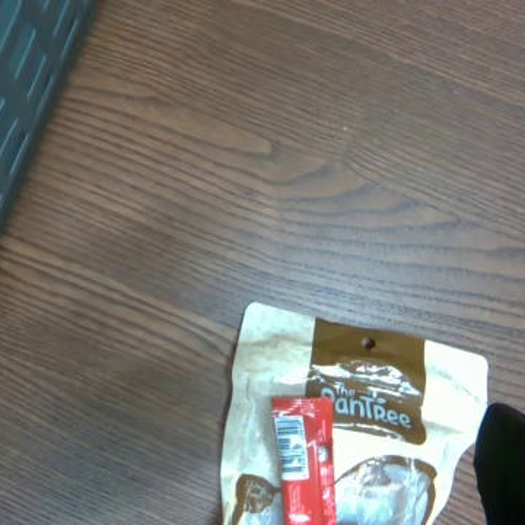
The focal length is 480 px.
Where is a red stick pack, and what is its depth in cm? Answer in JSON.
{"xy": [301, 413], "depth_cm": 26.1}
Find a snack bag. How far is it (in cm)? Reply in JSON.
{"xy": [406, 385], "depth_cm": 27.7}
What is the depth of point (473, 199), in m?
0.31
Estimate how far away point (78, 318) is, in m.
0.29
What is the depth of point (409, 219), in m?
0.31
